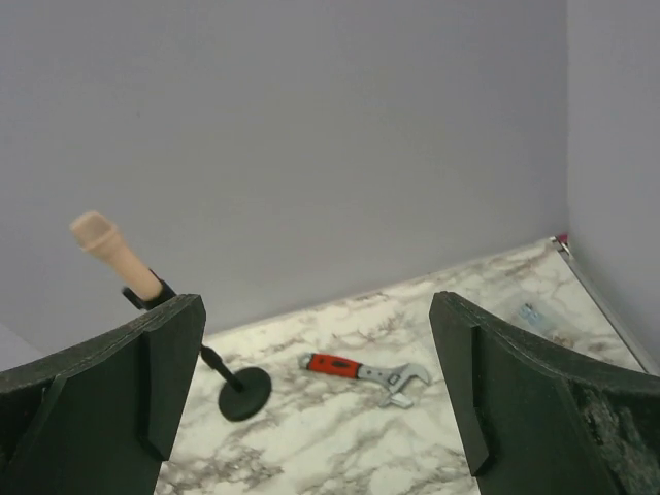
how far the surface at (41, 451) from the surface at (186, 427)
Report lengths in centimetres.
80 cm
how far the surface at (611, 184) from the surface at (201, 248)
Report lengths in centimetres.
69 cm
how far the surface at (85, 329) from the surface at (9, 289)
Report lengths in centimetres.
17 cm
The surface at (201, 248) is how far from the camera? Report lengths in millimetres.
782 mm
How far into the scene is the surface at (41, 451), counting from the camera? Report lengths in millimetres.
68 mm
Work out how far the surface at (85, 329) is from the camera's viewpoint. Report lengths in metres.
0.92 m
